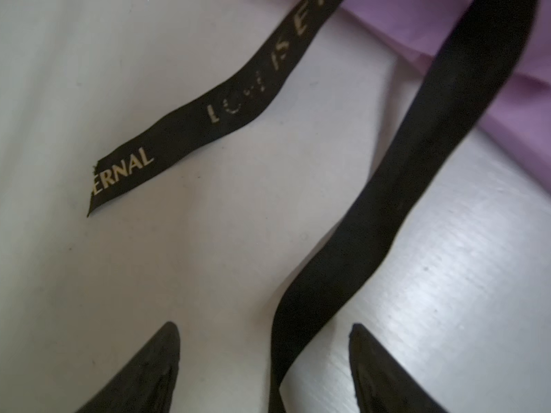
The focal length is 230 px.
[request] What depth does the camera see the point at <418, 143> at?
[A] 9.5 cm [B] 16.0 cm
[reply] A
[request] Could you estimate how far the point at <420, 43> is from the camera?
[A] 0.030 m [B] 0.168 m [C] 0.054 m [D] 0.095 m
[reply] D
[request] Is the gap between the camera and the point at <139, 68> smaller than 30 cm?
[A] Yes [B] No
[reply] A
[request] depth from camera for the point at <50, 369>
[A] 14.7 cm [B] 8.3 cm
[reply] A
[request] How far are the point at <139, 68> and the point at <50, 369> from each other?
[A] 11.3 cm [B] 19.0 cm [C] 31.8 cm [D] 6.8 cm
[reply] B
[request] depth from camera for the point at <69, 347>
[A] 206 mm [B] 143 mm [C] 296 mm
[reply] B
